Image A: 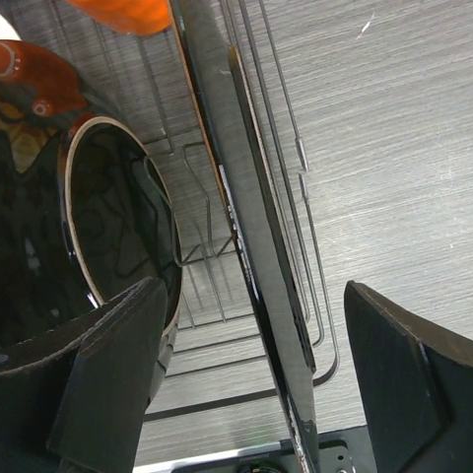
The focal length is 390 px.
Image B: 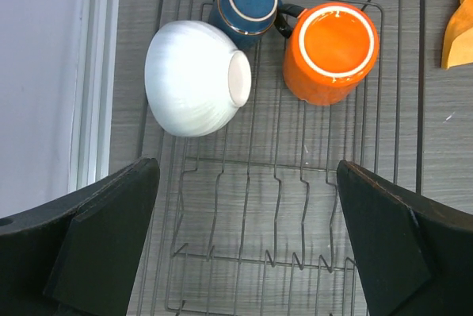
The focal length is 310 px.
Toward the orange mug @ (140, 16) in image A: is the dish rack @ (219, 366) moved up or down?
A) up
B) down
A
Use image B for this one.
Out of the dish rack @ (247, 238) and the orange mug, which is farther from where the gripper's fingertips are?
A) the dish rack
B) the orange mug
A
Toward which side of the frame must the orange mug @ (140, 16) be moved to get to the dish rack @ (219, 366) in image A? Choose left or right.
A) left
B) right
B
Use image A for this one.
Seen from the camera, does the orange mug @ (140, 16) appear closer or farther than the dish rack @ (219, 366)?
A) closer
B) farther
A
